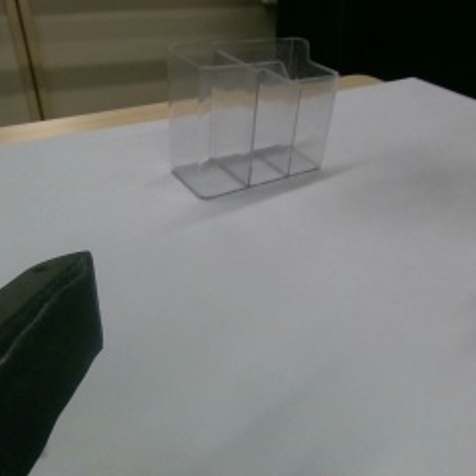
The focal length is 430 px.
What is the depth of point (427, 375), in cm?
21.7
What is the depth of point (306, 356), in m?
0.22
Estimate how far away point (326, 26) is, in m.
1.41
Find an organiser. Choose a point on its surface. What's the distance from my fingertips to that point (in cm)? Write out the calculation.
Where the fingertips would meet: pixel (299, 266), depth ≈ 11.4 cm
Organiser: pixel (250, 94), depth ≈ 30.3 cm
Forward = object depth - fingertip depth = 30.3 - 11.4 = 18.9 cm
Right of the fingertips ≈ -1.8 cm
Down from the fingertips ≈ -10.9 cm
Distance = sqrt(forward^2 + right^2 + down^2) = sqrt(18.9^2 + (-1.8)^2 + (-10.9)^2) = 21.9 cm
